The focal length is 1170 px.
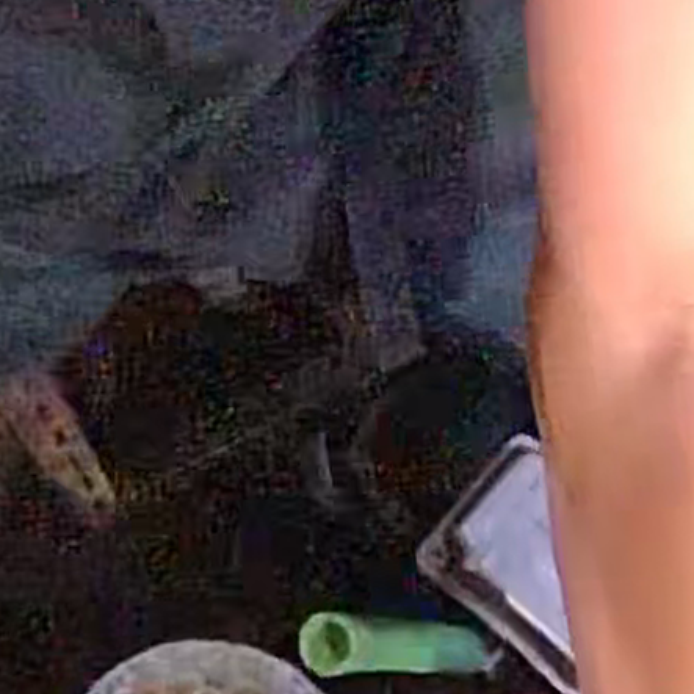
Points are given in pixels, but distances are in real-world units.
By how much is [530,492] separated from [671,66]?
0.251 metres

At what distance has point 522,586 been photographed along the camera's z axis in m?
0.470

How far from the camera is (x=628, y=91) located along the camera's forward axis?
26.6 cm

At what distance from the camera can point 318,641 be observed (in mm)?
390

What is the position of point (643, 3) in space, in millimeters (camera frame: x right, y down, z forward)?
(65, -76, 259)

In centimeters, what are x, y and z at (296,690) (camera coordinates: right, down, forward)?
(-1.9, 12.5, 44.2)

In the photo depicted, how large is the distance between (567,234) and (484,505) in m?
0.212

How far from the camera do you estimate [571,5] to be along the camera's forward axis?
10.65 inches

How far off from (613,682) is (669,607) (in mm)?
28

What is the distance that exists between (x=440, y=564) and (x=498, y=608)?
2.7 centimetres

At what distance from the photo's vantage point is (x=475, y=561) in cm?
47.2

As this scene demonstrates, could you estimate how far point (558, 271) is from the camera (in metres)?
0.291

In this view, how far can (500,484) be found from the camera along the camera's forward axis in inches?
18.91

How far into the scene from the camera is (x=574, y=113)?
276 millimetres

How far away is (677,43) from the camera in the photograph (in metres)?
0.258

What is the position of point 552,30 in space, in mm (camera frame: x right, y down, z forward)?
(48, -75, 275)
